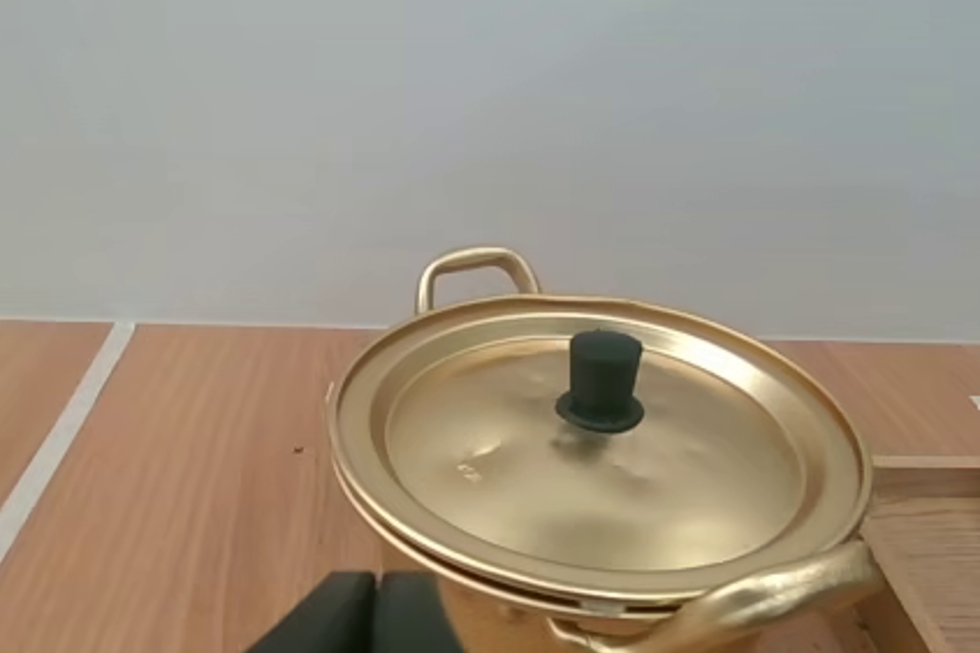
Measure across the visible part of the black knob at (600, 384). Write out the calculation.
Physical span ~ 3.2 cm
Edges: (600, 329), (600, 431)
Span in pixels = 431 - 329 = 102 px
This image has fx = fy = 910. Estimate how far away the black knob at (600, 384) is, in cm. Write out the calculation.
Distance = focal length * physical span / span in pixels = 910 * 3.2 / 102 = 28.5 cm
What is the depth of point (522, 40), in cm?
42.1
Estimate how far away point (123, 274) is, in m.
0.476
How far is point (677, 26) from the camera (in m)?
0.419
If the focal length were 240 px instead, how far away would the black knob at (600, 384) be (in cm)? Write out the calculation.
Distance = focal length * physical span / span in pixels = 240 * 3.2 / 102 = 7.5 cm
